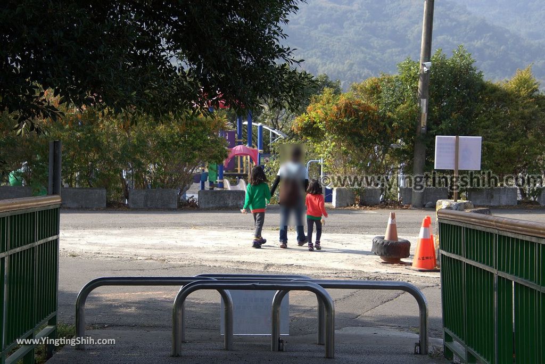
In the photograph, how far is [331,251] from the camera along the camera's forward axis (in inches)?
483

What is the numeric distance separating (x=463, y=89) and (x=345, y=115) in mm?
4731

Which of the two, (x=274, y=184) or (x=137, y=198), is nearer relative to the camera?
(x=274, y=184)

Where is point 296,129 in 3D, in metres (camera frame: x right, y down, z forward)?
(0.88, -1.91, 23.50)

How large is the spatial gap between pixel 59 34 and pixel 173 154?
15402 millimetres

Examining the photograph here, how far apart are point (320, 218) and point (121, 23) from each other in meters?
7.33

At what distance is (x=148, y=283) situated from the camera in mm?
5523

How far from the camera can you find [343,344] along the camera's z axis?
6.07 metres

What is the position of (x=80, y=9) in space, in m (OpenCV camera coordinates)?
(-1.59, -1.43, 5.37)

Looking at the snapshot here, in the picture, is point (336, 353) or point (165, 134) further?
point (165, 134)

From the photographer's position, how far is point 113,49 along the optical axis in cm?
566

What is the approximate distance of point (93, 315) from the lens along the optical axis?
727 cm

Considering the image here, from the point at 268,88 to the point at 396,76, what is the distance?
17.4 meters

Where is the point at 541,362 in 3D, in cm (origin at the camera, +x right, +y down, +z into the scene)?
(150, 100, 360)

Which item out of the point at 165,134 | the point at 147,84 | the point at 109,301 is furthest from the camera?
the point at 165,134

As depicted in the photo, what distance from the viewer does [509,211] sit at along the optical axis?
2095cm

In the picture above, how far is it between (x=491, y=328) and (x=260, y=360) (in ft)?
6.20

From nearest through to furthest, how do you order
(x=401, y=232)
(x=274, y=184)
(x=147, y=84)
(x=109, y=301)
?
1. (x=147, y=84)
2. (x=109, y=301)
3. (x=274, y=184)
4. (x=401, y=232)

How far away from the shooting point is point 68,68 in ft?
17.4

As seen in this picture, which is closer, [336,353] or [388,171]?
[336,353]

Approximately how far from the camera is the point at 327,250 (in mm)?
12383

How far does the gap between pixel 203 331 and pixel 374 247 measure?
524cm

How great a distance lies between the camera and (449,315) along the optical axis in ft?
18.2
